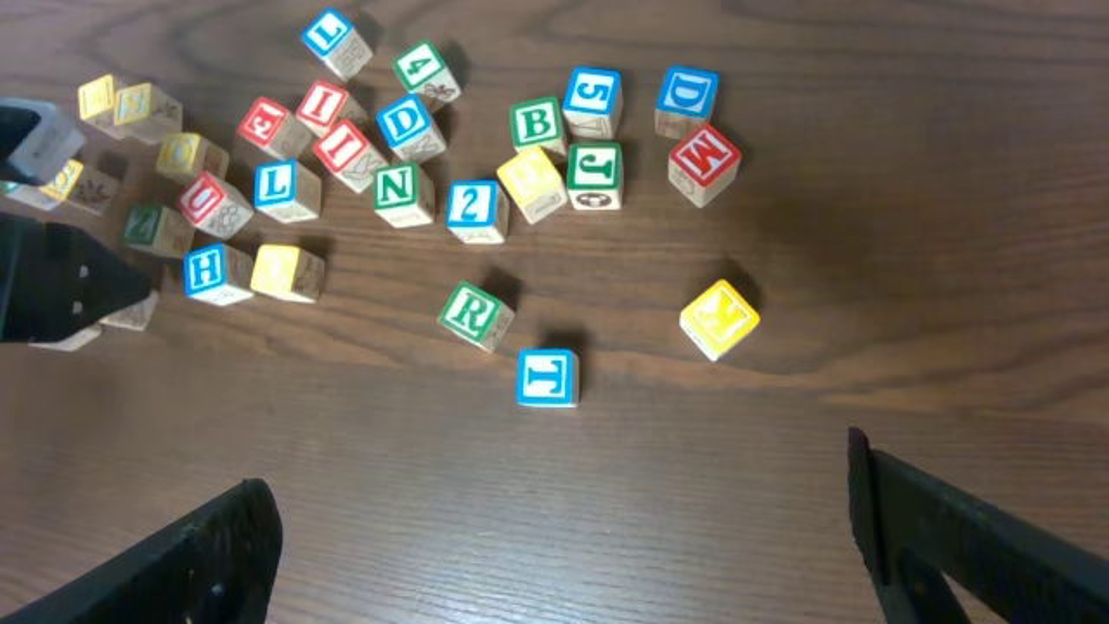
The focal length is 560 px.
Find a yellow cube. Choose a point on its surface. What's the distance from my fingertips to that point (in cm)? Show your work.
Where the fingertips would meet: at (547, 515), depth ≈ 9.5 cm
Yellow cube: at (286, 278), depth ≈ 35.3 cm
Forward = object depth − fingertip depth = 35.3 − 9.5 = 25.8 cm
Right of the fingertips ≈ -16.5 cm
Down from the fingertips ≈ -5.4 cm
Distance = √(forward² + right² + down²) = √(25.8² + (-16.5)² + (-5.4)²) = 31.1 cm
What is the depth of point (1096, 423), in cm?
28.0
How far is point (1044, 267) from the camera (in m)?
0.300
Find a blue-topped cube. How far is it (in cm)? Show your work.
Position in the image: (548, 389)
Edge pixels: (518, 377), (577, 377)
Span in pixels = 577 − 518 = 59 px
Actual span ≈ 3.2 cm
Distance = focal length × actual span / span in pixels = 560 × 3.2 / 59 = 30.4 cm
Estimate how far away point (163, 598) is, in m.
0.068
